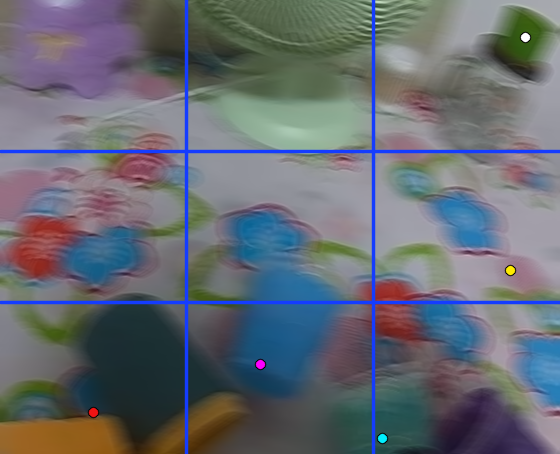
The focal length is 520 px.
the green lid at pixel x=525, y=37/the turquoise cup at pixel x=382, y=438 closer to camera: turquoise cup
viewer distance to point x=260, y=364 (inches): 12.7
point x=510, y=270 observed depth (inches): 19.3
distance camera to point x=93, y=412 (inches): 12.5
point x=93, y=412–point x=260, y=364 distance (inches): 4.7
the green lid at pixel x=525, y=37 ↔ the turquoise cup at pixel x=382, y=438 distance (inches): 16.7
